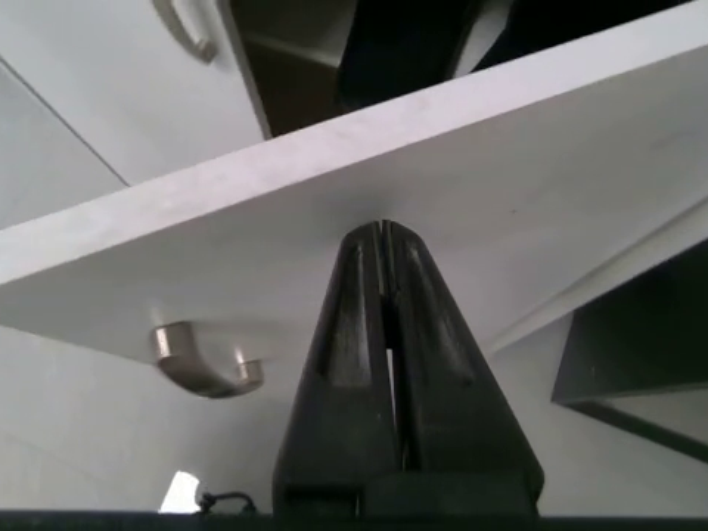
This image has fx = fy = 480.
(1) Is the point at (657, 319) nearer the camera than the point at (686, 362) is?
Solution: No
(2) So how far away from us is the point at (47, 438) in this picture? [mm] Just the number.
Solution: 937
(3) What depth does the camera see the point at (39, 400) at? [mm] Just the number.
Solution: 956
